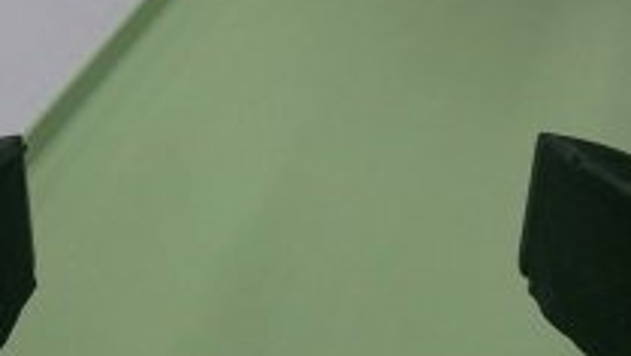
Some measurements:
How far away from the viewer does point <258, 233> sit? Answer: 24.4 cm
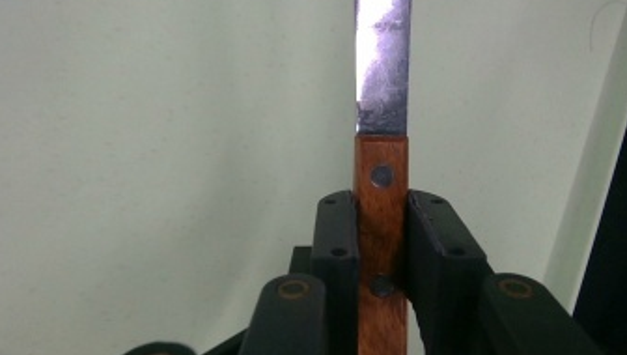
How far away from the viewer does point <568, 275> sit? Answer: 17.4 cm
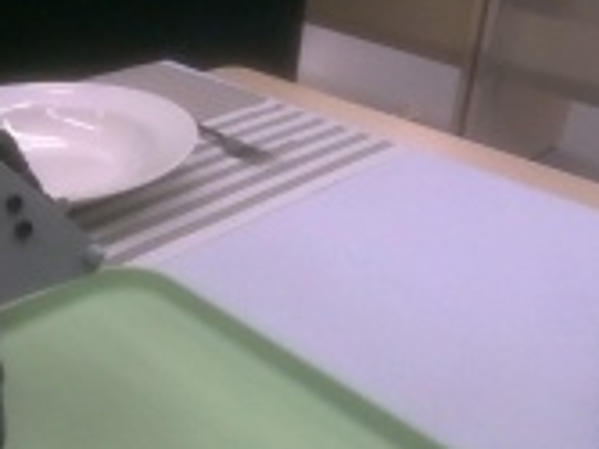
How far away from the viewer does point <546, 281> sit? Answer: 47.2 cm
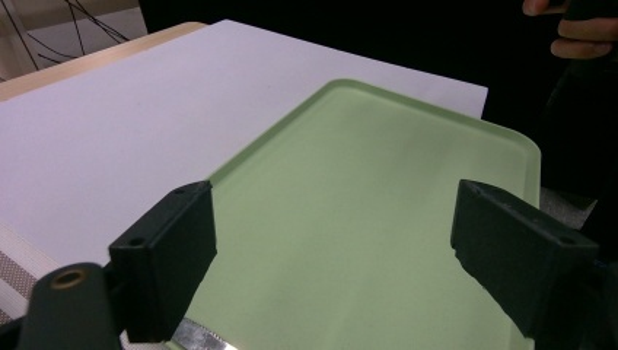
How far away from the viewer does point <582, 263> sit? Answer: 6.3 cm
